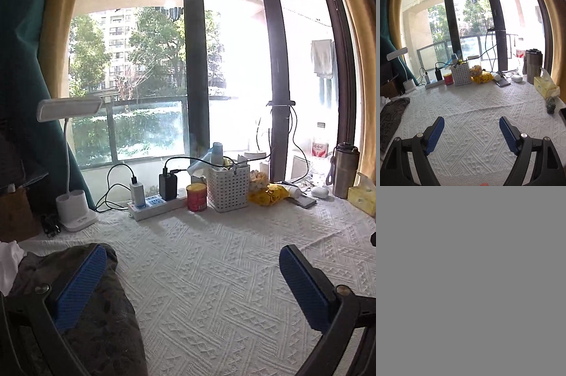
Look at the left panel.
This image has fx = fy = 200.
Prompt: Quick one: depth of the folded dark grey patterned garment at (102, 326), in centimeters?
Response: Around 19.7 centimeters.

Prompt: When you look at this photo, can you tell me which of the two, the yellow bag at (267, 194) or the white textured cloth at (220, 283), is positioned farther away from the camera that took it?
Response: The yellow bag.

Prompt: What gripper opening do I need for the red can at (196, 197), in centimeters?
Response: Around 5.3 centimeters.

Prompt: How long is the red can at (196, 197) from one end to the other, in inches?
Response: Around 3.0 inches.

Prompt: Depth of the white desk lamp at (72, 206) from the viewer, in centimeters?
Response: Around 47.2 centimeters.

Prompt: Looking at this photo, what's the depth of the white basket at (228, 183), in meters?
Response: Around 0.513 meters.

